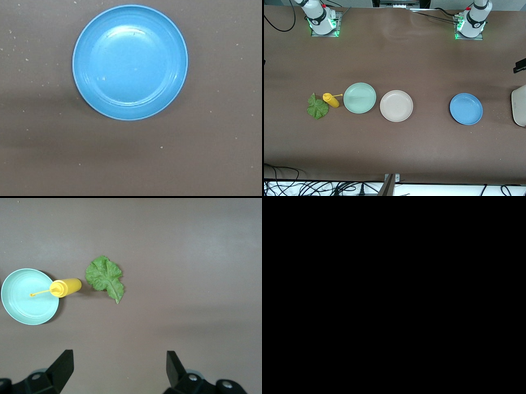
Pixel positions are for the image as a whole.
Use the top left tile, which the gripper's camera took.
### What distance is the blue plate @ 129,63 from the camera at? Answer in centimeters. No need to be exact.
56 centimetres

### Tell me the width of the blue plate @ 129,63 in the real world. Answer in centimeters. No need to be exact.
20 centimetres

